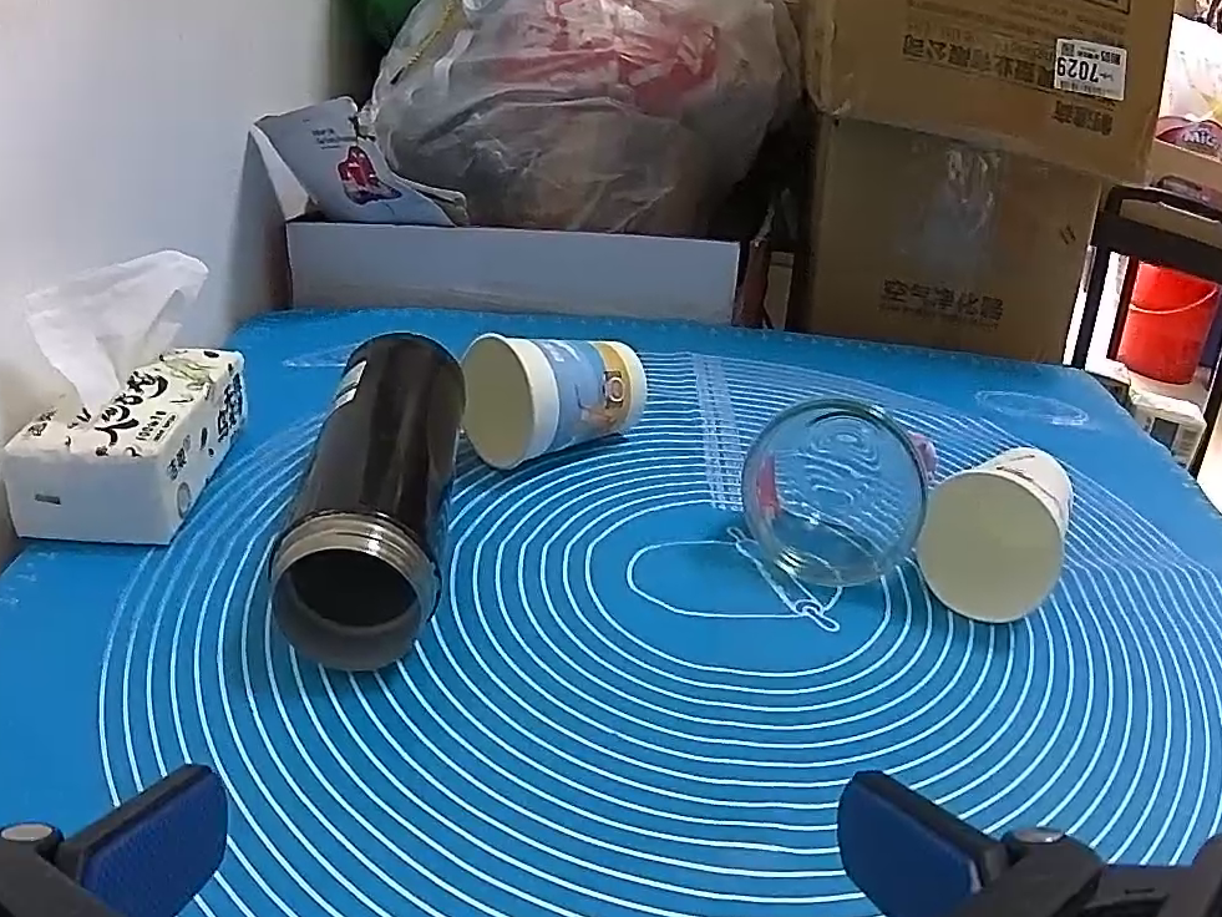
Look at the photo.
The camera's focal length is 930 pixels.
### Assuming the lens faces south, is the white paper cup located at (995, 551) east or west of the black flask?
West.

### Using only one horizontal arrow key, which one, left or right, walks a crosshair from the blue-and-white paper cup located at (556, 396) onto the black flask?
Left.

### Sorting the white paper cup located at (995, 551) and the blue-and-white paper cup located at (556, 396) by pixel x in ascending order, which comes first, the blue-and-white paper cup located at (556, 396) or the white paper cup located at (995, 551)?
The blue-and-white paper cup.

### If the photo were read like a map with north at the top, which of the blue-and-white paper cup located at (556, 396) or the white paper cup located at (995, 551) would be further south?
The white paper cup.

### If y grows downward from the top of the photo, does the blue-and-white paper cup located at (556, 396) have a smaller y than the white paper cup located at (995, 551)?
Yes.

